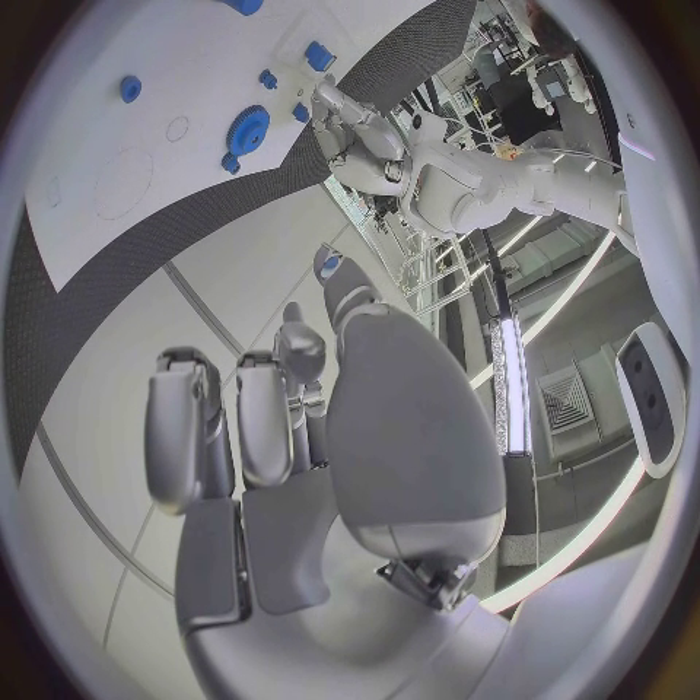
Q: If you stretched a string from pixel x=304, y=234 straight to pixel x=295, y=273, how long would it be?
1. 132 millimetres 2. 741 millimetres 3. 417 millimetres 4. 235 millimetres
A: 4
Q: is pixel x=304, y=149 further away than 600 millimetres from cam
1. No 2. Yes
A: 1
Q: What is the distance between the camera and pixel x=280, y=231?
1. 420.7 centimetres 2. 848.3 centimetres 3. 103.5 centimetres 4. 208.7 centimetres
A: 3
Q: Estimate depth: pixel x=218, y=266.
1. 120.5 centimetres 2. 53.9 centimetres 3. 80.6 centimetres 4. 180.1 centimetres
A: 3
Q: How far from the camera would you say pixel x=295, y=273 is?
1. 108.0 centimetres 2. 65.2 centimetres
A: 1
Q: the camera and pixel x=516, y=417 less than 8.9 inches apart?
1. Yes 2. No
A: 2
